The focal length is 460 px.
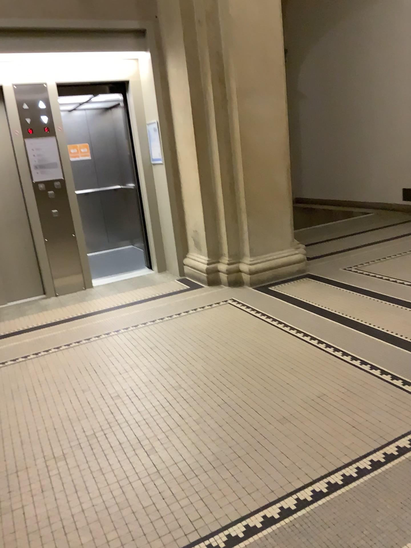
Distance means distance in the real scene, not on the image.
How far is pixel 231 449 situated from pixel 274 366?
2.82 ft

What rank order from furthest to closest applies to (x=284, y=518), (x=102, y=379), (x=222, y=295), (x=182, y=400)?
(x=222, y=295), (x=102, y=379), (x=182, y=400), (x=284, y=518)

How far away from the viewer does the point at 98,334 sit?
380 cm

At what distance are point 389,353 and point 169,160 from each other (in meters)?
3.11

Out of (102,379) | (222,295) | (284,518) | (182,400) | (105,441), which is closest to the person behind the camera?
(284,518)

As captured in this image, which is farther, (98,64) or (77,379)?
(98,64)

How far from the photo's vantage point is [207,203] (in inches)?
187

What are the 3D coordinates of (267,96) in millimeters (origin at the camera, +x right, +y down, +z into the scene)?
(612, -1668, 4426)

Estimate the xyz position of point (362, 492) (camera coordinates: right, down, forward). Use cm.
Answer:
(62, 89, 180)

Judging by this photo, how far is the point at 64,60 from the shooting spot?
15.1ft

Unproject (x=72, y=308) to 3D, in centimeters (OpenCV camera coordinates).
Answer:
(-130, 40, 450)

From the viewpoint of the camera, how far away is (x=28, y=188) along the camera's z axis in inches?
188

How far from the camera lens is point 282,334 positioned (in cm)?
338

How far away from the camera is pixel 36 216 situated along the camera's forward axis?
15.8 feet

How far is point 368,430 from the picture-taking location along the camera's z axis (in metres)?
2.17

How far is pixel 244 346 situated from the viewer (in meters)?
3.24

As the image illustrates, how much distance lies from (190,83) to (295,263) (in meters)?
2.12

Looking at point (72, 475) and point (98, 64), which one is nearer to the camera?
point (72, 475)

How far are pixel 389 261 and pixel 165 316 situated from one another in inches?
97.1

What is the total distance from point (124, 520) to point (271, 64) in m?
4.08

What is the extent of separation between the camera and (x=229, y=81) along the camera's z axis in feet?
13.9

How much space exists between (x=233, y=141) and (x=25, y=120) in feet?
7.00
